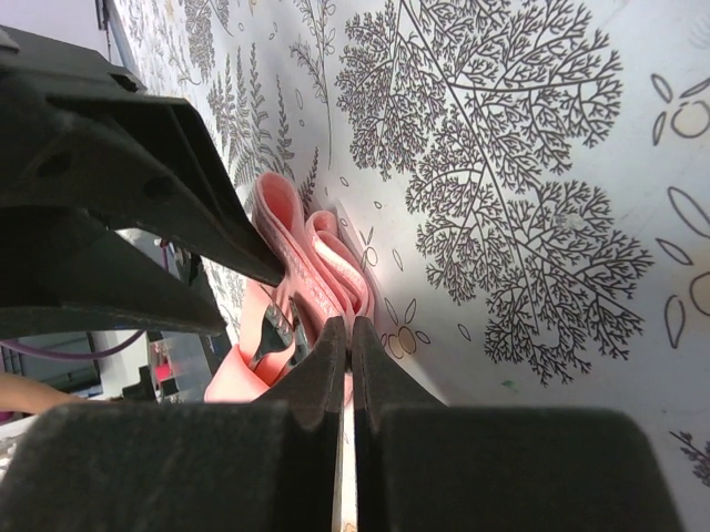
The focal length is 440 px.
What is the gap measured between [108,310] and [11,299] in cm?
2.9

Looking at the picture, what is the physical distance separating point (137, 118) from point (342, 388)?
10.4 cm

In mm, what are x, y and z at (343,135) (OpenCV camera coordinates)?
(-4, -48, 154)

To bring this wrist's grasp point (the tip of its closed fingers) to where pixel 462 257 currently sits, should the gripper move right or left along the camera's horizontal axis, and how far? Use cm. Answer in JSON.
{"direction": "right", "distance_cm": 3.0}

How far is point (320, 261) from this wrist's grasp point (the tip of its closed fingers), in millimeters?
28

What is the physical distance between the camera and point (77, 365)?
2.023 m

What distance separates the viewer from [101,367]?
2.083 m

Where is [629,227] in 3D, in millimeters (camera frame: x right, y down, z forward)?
(51, -8, 80)

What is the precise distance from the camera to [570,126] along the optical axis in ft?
0.279

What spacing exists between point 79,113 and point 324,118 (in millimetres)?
83

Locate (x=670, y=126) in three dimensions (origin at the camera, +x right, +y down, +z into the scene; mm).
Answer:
(52, -24, 71)

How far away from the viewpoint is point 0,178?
8.3 centimetres

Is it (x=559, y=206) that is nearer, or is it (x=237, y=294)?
(x=559, y=206)

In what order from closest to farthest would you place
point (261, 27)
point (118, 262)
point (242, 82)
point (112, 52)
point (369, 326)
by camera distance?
point (369, 326) → point (118, 262) → point (261, 27) → point (242, 82) → point (112, 52)

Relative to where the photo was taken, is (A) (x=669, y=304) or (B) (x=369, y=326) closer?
(A) (x=669, y=304)

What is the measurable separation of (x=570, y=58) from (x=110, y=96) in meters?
0.110

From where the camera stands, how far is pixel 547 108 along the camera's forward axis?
8.8cm

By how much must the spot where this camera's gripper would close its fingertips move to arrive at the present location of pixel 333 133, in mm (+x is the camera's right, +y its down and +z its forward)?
(-7, -69, 10)

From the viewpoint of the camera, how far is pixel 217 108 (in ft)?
0.860

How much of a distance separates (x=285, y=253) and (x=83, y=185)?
0.259ft

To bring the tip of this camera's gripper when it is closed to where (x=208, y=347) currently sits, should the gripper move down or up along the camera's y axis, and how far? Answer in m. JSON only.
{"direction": "down", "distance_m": 0.060}

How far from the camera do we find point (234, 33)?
218 millimetres

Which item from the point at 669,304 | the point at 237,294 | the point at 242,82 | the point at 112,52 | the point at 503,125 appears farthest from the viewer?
the point at 112,52

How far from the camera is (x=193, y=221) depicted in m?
0.138

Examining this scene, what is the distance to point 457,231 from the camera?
0.117m

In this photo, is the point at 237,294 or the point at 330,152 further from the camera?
the point at 237,294

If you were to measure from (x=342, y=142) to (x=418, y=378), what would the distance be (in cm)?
8.6
